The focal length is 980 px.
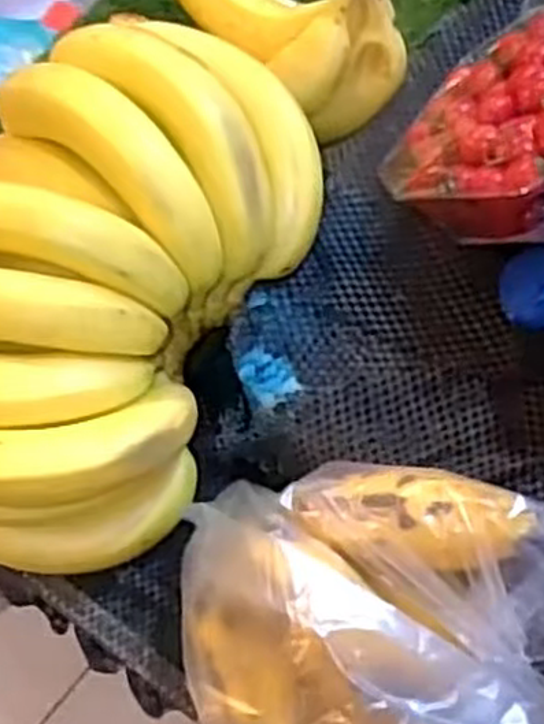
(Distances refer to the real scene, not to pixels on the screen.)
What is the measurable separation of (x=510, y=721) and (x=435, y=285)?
0.770ft

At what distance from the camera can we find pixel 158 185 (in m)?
0.481

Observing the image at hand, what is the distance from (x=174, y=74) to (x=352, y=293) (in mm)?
147

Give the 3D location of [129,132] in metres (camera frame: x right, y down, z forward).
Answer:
(-0.071, -0.113, 0.492)

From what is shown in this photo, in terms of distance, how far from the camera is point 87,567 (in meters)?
0.519

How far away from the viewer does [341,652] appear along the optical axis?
16.18 inches

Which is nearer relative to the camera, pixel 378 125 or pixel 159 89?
pixel 159 89

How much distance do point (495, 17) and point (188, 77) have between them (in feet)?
0.722

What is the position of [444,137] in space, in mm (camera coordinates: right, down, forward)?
(89, -115, 518)

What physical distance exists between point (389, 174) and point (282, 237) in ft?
0.215

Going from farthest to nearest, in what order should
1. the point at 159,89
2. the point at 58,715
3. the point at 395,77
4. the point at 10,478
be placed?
1. the point at 58,715
2. the point at 395,77
3. the point at 159,89
4. the point at 10,478

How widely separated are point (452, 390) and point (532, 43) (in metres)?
0.183

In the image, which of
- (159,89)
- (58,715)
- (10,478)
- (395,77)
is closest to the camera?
(10,478)

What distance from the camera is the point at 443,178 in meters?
0.499

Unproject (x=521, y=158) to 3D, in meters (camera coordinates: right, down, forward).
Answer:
(0.115, -0.094, 0.467)

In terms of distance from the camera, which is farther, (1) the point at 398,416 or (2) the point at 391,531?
(1) the point at 398,416

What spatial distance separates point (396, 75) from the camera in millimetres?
572

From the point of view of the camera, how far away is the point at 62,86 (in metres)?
0.506

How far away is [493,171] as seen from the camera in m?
0.475

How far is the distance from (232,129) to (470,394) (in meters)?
0.184

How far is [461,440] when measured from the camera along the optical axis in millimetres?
511

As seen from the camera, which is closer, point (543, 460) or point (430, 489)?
point (430, 489)

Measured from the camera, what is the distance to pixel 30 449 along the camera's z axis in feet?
1.474
